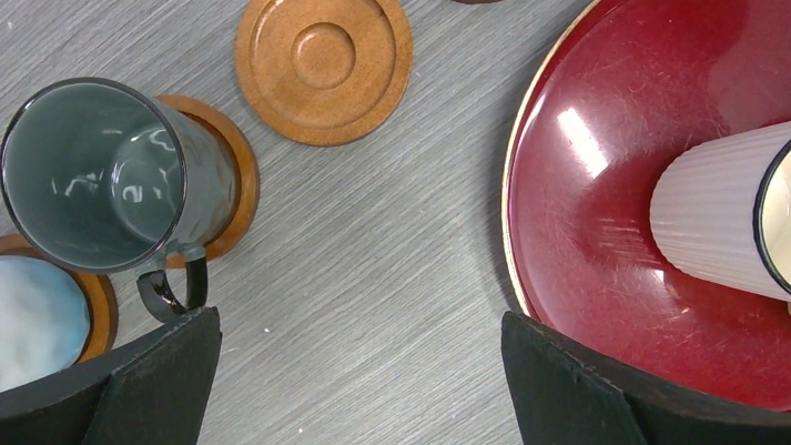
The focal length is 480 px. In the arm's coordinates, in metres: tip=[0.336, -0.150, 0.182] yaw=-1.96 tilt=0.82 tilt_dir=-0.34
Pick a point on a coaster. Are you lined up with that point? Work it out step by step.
Coaster: at (323, 41)
Where the gripper would land if it went straight down: (376, 275)
Gap right in the picture ≈ -0.032 m
Gap up in the picture ≈ 0.145 m
Picture right, in the arm's axes = (cos(yaw), sin(yaw)) = (cos(-1.96), sin(-1.96)) = (-0.379, -0.925)
Picture up, in the arm's axes = (-sin(yaw), cos(yaw)) = (0.925, -0.379)
Move = gap right × picture right + gap up × picture up = -0.032 × (-0.379, -0.925) + 0.145 × (0.925, -0.379) = (0.146, -0.025) m
Goal = tip + move = (0.336, -0.150) + (0.146, -0.025) = (0.482, -0.175) m
Length of the move = √(0.146² + (-0.025)²) = 0.148 m
Lined up (within 0.02 m)? 0.148 ≥ 0.02, so no
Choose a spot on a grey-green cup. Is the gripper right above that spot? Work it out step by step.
Grey-green cup: at (120, 178)
Where the gripper would land if it went straight down: (376, 275)
Gap right in the picture ≈ -0.158 m
Gap up in the picture ≈ 0.062 m
Picture right, in the arm's axes = (cos(yaw), sin(yaw)) = (cos(-1.96), sin(-1.96)) = (-0.379, -0.925)
Picture up, in the arm's axes = (-sin(yaw), cos(yaw)) = (0.925, -0.379)
Move = gap right × picture right + gap up × picture up = -0.158 × (-0.379, -0.925) + 0.062 × (0.925, -0.379) = (0.117, 0.123) m
Goal = tip + move = (0.336, -0.150) + (0.117, 0.123) = (0.453, -0.027) m
Length of the move = √(0.117² + 0.123²) = 0.170 m
Lined up (within 0.02 m)? 0.170 ≥ 0.02, so no
